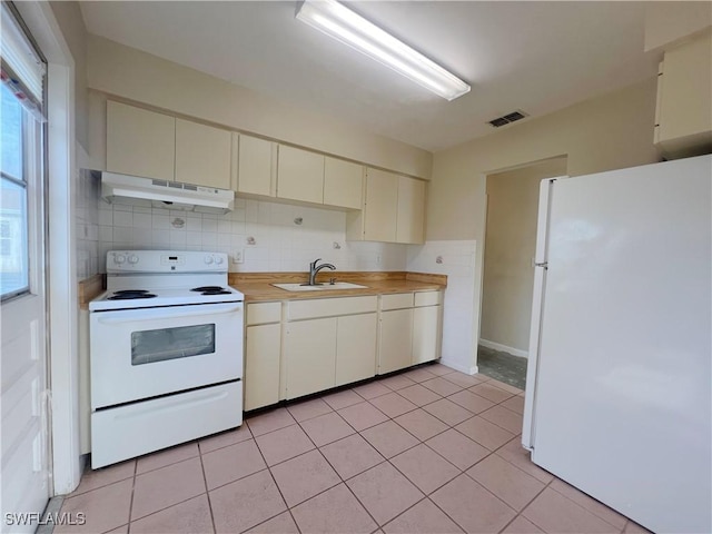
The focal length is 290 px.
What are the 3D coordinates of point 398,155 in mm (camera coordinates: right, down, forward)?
(447, -1166, 3021)

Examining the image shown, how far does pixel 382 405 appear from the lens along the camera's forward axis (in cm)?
229

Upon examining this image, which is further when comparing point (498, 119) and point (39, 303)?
point (498, 119)

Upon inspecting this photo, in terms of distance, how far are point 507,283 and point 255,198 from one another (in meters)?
3.15

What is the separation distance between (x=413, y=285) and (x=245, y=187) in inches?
74.4

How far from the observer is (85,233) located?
160 cm

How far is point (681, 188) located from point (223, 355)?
2436 mm

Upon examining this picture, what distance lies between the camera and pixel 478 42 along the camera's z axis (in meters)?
1.60

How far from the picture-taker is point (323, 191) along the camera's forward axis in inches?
101

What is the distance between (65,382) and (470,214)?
10.4 ft

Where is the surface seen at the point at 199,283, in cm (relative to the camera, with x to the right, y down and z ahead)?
(-116, 12, 215)

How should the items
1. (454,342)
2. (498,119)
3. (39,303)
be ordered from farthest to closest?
(454,342) → (498,119) → (39,303)

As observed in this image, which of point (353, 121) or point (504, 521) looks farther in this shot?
point (353, 121)

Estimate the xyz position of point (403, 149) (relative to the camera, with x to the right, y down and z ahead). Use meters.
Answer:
(0.50, -1.24, 3.06)

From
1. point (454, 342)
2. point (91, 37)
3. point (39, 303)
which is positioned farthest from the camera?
point (454, 342)

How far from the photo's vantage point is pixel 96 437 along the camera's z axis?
1.48m

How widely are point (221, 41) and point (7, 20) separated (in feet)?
3.09

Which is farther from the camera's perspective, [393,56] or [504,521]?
[393,56]

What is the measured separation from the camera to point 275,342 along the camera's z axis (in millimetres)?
2096

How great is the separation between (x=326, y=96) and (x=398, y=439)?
2479 mm

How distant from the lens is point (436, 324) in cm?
312

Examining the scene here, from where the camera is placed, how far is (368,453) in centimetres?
173

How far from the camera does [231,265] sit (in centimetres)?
242
